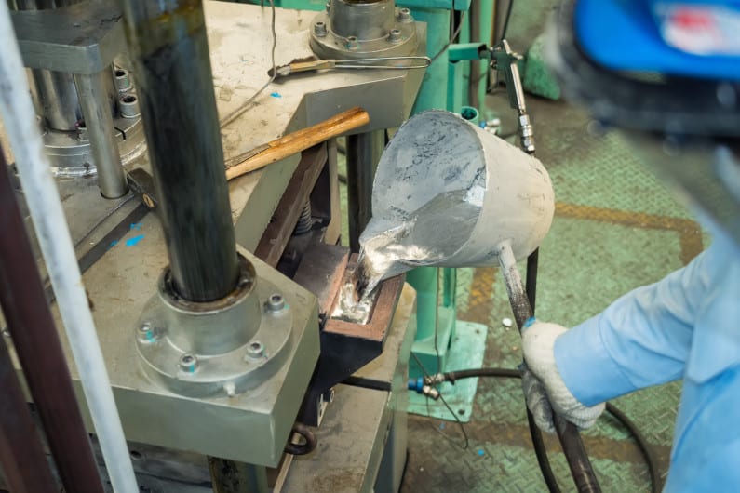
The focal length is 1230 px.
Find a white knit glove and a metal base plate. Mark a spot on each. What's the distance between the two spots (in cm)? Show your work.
White knit glove: at (550, 381), depth ~ 195.4 cm
Metal base plate: at (462, 388), depth ~ 306.2 cm
Offset in the image plane ~ 15.0 cm
Depth offset = 306.2 - 195.4 = 110.8 cm
Total distance = sqrt(offset in the image plane**2 + depth offset**2) = sqrt(15.0**2 + 110.8**2) = 111.8 cm
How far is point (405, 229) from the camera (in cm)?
198.3
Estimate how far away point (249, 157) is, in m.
1.772
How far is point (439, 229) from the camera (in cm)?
195.5
